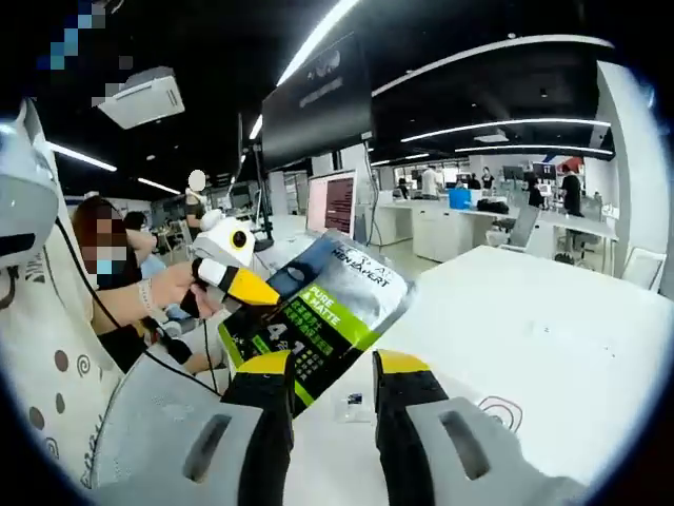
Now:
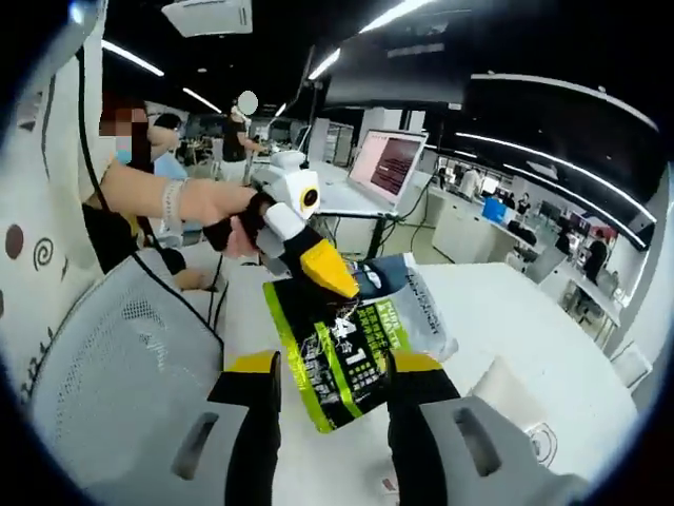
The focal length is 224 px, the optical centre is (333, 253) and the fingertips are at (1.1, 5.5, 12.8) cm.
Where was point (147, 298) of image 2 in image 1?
[167, 385]
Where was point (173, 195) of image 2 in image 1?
[147, 293]
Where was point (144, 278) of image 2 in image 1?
[159, 369]
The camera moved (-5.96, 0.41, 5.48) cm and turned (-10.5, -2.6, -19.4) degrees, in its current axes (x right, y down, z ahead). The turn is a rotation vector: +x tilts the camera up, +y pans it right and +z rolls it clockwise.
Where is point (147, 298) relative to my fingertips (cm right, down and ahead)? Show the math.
In image 1: (167, 385)
Lens distortion: too large to triangulate
Depth ≈ 16.7 cm
Right of the camera ≈ -19.1 cm
Down from the camera ≈ 4.6 cm
From the fingertips = (right, down, depth) − fingertips = (-19.1, 4.6, 16.7) − (1.1, 5.5, 12.8) = (-20.2, -0.9, 3.9) cm
If I closed now, would that point be between the fingertips? no
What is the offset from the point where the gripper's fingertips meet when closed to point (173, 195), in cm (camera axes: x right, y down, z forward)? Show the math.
In image 1: (147, 293)
Lens distortion: too large to triangulate
Depth ≈ 20.0 cm
Right of the camera ≈ -18.3 cm
Down from the camera ≈ -6.6 cm
From the fingertips = (right, down, depth) − fingertips = (-18.3, -6.6, 20.0) − (1.1, 5.5, 12.8) = (-19.4, -12.1, 7.2) cm
If I closed now, would that point be between the fingertips? no
